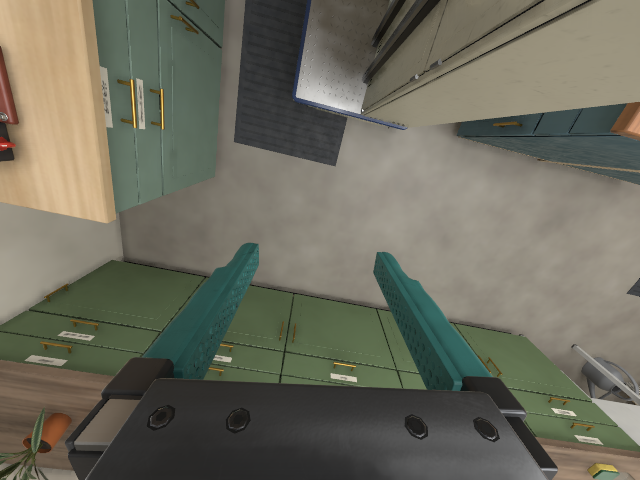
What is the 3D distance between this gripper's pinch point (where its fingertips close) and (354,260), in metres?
1.529

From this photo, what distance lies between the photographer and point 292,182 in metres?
1.458

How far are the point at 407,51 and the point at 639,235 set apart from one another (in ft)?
7.332

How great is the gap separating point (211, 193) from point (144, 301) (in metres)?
0.705

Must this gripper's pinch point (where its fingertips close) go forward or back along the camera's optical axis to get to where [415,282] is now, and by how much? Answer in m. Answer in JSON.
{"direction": "back", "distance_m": 0.039}

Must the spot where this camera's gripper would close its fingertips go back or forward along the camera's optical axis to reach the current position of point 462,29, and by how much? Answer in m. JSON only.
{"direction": "forward", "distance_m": 0.171}

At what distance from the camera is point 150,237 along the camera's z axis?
5.237ft

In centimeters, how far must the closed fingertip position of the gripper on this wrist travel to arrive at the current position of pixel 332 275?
157.2

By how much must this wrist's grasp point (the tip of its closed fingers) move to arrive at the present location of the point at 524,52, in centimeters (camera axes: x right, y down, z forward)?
(23.6, -22.8, 10.6)

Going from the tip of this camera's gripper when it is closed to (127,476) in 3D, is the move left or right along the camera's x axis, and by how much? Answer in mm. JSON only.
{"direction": "left", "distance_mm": 30}

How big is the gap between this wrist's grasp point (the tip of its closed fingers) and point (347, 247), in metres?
1.477

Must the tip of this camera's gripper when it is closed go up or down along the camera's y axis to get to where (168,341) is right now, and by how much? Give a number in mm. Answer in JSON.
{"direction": "down", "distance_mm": 20}

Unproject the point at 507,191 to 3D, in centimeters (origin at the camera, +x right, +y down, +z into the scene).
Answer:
(116.6, -30.2, 148.6)

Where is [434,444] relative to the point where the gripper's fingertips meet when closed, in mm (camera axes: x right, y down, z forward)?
(24, 28, -120)

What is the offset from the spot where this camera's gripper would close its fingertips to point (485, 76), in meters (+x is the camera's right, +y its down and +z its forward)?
(0.253, -0.262, 0.196)

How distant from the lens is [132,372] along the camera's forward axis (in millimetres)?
64

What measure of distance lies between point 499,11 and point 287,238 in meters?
1.423

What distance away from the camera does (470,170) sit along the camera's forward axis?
143.5 cm

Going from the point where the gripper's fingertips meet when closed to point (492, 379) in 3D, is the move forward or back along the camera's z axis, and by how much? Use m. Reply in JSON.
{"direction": "back", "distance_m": 0.095}

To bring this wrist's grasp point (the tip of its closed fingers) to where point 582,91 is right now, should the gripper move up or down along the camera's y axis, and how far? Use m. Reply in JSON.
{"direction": "up", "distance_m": 0.220}
